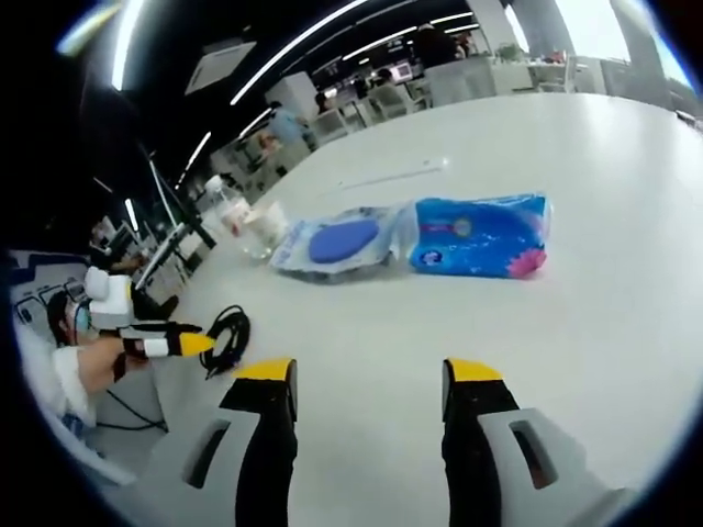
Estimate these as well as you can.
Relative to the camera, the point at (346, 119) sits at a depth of 296.3 cm.
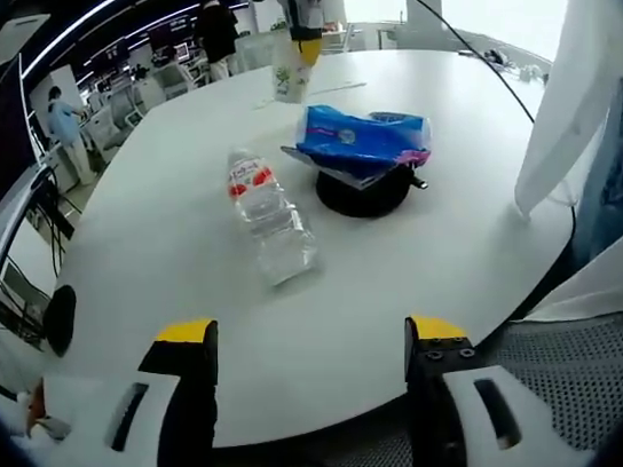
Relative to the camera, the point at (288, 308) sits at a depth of 18.8 cm.
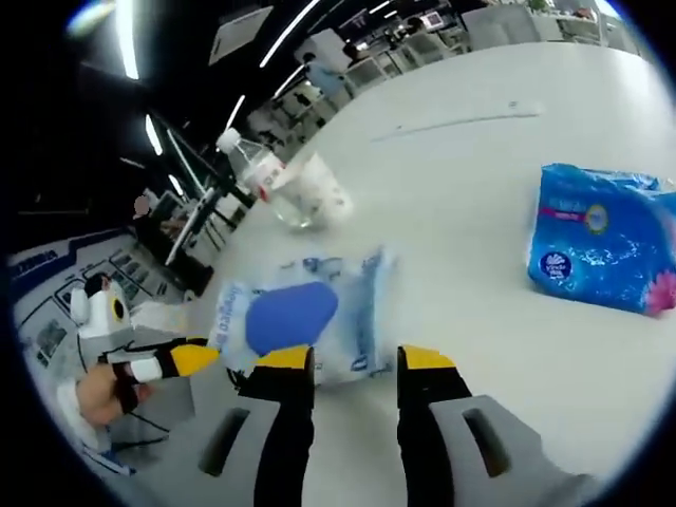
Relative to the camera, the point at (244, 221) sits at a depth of 64.6 cm.
